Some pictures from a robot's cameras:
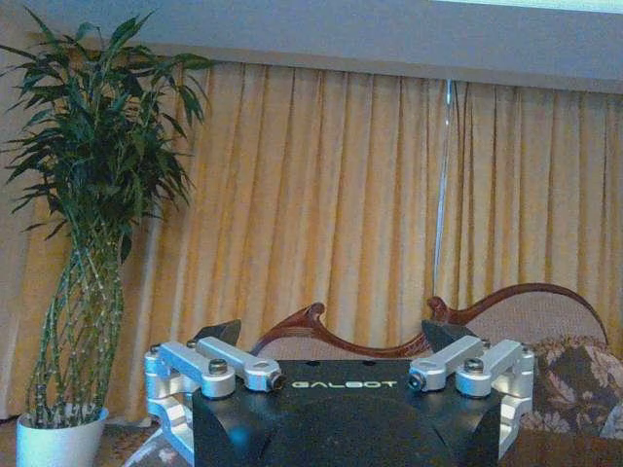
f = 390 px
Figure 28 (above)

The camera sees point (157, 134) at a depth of one hundred eighty-one centimetres.
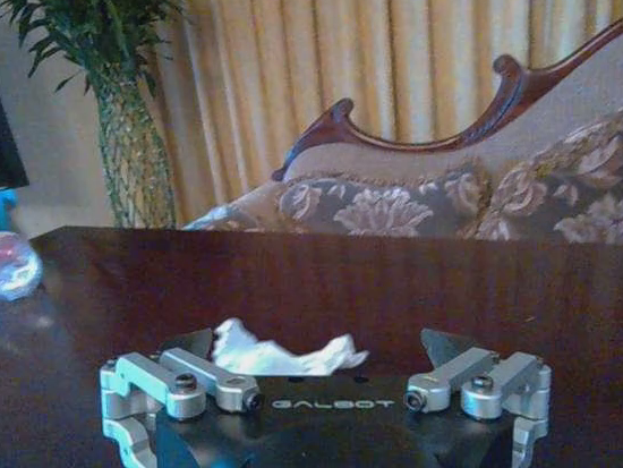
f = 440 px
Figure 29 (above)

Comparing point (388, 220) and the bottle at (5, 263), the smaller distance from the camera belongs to the bottle at (5, 263).
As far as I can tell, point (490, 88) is one hundred ninety-one centimetres from the camera.
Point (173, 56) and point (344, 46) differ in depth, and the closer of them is point (344, 46).
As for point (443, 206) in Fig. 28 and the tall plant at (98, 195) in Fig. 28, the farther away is point (443, 206) in Fig. 28.
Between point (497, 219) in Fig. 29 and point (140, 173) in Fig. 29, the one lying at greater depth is point (140, 173) in Fig. 29.
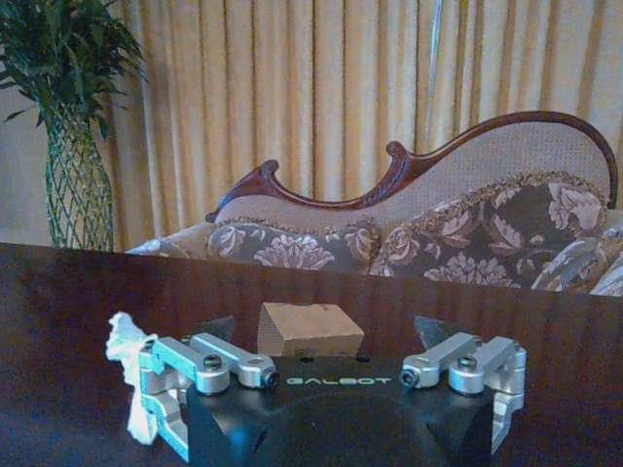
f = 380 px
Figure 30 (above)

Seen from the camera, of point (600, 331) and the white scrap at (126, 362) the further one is point (600, 331).
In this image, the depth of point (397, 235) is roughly one hundred thirty-eight centimetres.
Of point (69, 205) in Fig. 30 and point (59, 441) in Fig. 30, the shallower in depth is point (59, 441) in Fig. 30.
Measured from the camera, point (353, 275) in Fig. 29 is forty-two centimetres away.
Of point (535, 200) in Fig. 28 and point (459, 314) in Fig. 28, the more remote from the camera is point (535, 200) in Fig. 28.
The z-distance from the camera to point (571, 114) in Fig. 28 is two hundred forty-four centimetres.
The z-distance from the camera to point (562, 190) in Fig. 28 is two hundred thirty-nine centimetres.
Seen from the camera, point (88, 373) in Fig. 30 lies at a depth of thirty centimetres.
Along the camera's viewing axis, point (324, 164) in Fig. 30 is two hundred twenty centimetres out.
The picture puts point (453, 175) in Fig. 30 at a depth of one hundred forty-nine centimetres.
